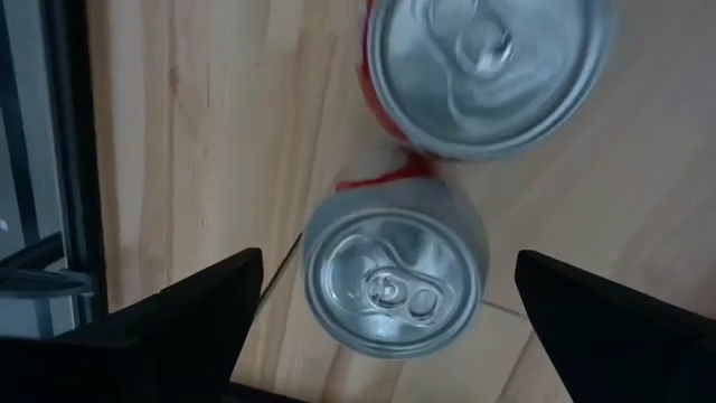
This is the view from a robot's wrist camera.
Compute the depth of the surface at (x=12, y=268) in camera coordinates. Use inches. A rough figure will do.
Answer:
12 inches
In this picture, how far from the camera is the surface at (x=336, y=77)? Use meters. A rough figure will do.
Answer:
0.25 meters
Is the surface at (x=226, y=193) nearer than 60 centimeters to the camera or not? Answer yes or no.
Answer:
Yes
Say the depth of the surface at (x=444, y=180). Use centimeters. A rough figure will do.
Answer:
22 centimeters
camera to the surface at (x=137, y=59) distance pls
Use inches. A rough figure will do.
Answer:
10 inches
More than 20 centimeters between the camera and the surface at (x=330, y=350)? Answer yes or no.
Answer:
Yes
